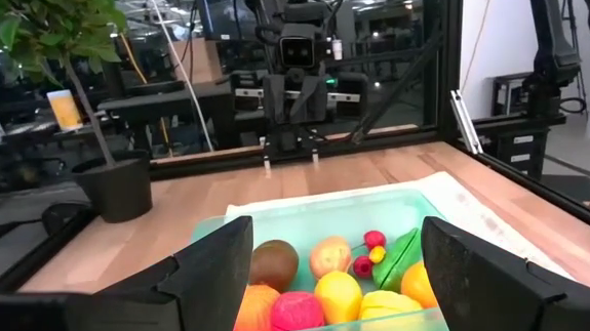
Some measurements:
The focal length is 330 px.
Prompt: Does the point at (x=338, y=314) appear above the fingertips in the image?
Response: No.

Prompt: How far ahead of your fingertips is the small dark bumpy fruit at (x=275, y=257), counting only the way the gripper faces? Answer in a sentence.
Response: Along the gripper's pointing direction, the small dark bumpy fruit at (x=275, y=257) lies ahead of the fingertips by 0.186 m.

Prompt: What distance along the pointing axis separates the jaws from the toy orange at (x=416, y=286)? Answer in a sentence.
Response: The axial distance from the jaws to the toy orange at (x=416, y=286) is 0.127 m.

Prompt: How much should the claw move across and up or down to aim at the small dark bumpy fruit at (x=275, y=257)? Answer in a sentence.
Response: Relative to where the gripper currently aims, the small dark bumpy fruit at (x=275, y=257) lies 0.044 m to the left and 0.136 m down.

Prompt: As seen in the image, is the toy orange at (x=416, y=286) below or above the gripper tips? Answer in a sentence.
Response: In the image, the toy orange at (x=416, y=286) is below the gripper tips.

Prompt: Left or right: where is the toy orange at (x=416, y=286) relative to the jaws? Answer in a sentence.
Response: To line up with the toy orange at (x=416, y=286), the gripper must shift right.

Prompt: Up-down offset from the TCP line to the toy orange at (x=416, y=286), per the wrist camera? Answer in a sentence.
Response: For the arm to point straight at the toy orange at (x=416, y=286), its up/down shift in the gripper's own frame is 0.124 m down.

